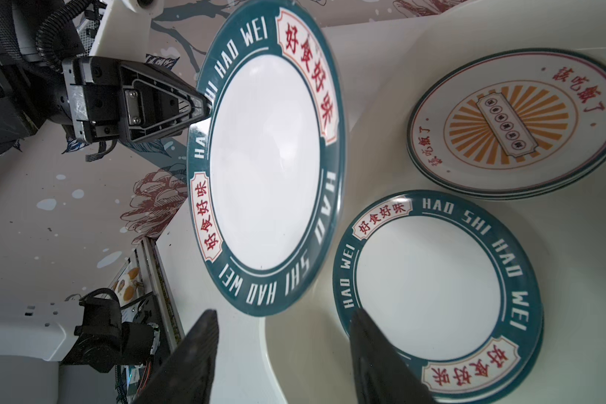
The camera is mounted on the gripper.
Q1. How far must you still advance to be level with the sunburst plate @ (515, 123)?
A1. 8.3in

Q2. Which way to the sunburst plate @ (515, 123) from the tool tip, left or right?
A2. right

